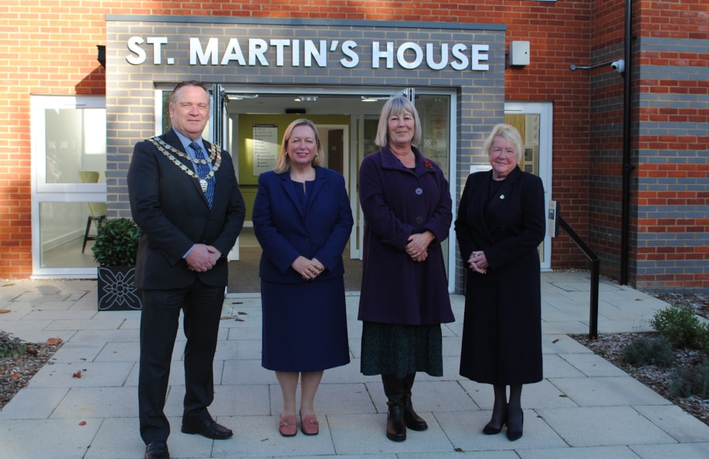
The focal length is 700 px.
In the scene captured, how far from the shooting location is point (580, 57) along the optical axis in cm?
920

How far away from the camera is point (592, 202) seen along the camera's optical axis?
924 centimetres

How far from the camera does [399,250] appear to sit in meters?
3.82

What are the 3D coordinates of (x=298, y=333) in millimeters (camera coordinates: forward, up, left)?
(3803, -563, 303)

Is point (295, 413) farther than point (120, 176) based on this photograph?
No

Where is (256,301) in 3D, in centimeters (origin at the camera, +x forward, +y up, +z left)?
(757, -78, 106)

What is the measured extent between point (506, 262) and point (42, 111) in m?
6.68

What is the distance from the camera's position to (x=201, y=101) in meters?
3.55

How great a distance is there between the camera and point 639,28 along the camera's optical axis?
8.09 m

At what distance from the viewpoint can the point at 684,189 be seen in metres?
8.24

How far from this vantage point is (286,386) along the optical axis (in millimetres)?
3945

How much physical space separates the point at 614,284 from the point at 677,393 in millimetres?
3858

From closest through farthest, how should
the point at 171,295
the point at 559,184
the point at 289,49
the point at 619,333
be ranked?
the point at 171,295
the point at 619,333
the point at 289,49
the point at 559,184

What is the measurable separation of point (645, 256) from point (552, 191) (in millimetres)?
1538

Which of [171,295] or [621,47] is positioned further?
[621,47]

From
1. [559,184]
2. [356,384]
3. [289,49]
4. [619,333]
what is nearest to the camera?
[356,384]

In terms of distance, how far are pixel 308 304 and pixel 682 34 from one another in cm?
647

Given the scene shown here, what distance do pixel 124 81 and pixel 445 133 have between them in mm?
3535

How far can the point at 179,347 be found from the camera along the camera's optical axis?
5.65m

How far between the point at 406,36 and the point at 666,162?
131 inches

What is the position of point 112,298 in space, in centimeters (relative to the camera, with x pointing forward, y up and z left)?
(684, -67, 238)

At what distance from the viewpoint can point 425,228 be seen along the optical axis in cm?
382
